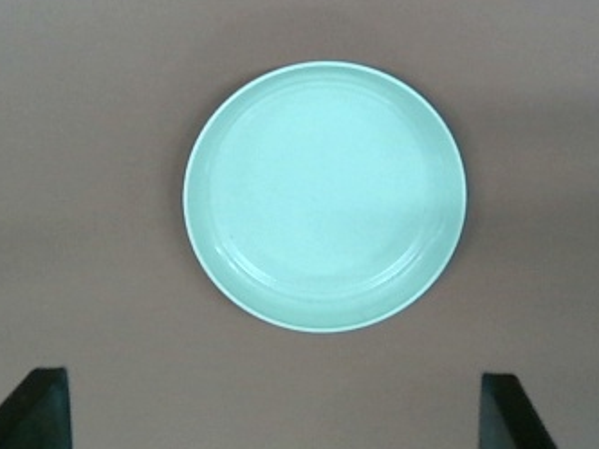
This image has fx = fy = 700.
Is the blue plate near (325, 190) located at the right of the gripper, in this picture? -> yep
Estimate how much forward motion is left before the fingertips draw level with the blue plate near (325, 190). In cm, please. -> 34.2
